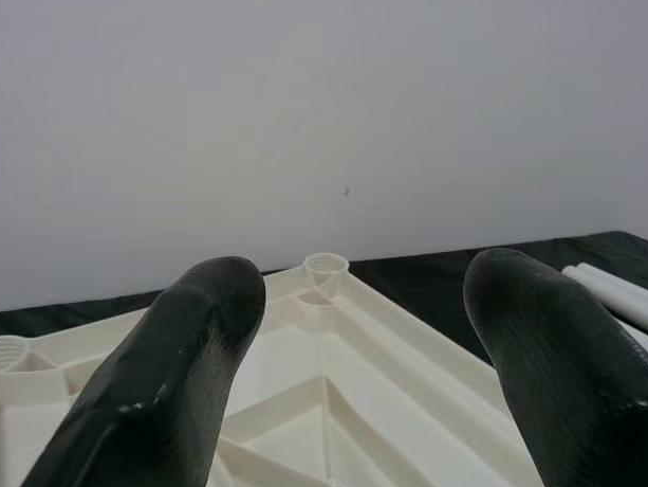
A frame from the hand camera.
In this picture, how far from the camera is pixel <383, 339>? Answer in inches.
The depth is 15.4 in.
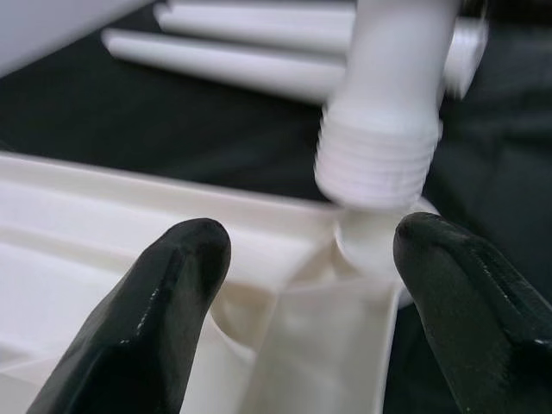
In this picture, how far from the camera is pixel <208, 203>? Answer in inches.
The depth is 8.2 in.
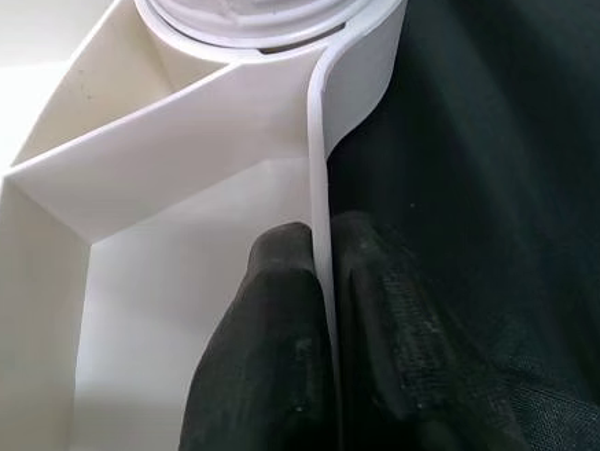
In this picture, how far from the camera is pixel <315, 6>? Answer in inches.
The depth is 3.7 in.
